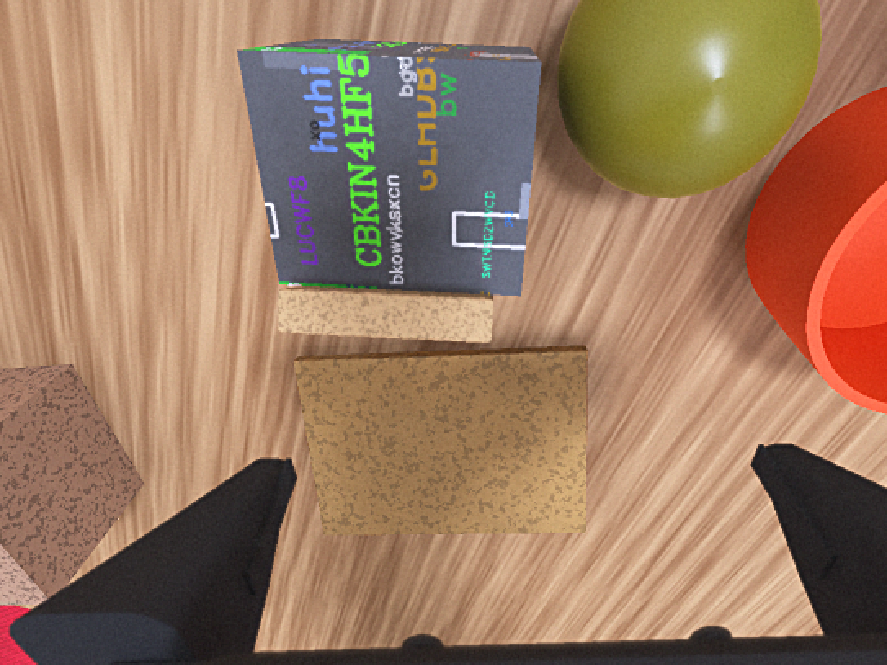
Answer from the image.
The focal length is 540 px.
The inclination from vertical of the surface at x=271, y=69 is 90 deg.
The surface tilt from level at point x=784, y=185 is 87 deg.
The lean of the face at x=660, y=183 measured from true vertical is 38 deg.
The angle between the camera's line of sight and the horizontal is 60 deg.
